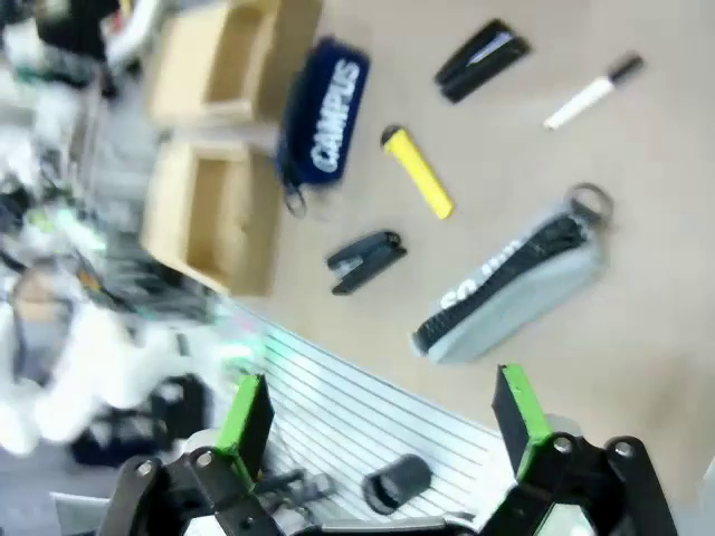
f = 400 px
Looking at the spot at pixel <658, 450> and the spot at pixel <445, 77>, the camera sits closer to the spot at pixel <658, 450>.
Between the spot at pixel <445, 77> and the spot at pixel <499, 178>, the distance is 0.141 m.
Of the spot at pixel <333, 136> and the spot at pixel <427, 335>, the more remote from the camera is the spot at pixel <333, 136>.
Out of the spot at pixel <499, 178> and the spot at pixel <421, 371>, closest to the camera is the spot at pixel <499, 178>.
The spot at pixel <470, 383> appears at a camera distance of 0.453 m.
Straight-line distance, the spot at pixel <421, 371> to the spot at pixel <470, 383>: 0.069 m.
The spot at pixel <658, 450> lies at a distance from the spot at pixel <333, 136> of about 0.571 m.
